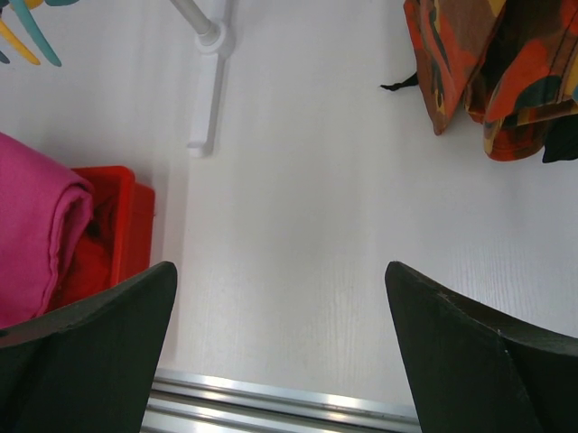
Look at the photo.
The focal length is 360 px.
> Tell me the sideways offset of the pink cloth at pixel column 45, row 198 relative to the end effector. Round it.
Close to 0.30 metres to the left.
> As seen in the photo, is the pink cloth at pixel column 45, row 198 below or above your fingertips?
In the photo, the pink cloth at pixel column 45, row 198 is above the fingertips.
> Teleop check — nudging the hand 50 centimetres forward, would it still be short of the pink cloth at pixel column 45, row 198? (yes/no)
no
